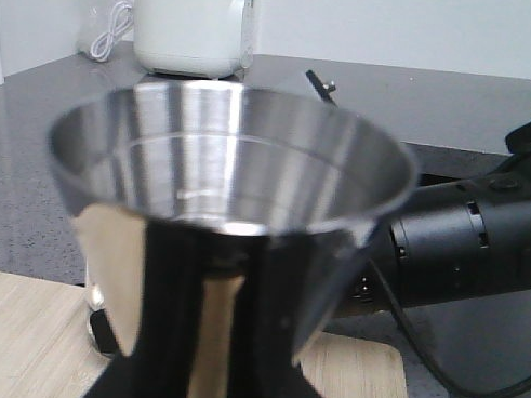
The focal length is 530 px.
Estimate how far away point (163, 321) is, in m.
0.066
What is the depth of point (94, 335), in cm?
25.5
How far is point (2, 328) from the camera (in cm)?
28.8
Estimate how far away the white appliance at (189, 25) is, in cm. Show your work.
True size ≈ 21.5 cm
Endpoints: (134, 25), (253, 25)
Size in the image = 253 − 134 = 119 px
Depth = focal length × true size / size in the image = 530 × 21.5 / 119 = 95.8 cm
